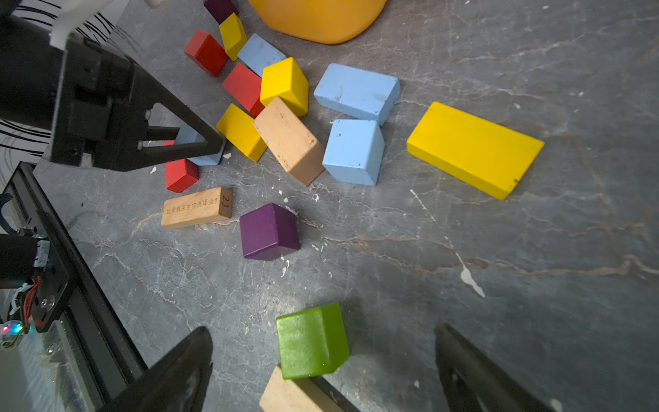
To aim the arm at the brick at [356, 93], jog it 0.9 in right and 3.2 in up.
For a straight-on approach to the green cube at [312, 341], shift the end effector 0.2 in left and 1.0 in down.
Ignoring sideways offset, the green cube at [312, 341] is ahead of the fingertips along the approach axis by 0.6 in.
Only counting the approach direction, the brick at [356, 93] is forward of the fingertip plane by 4.8 in.
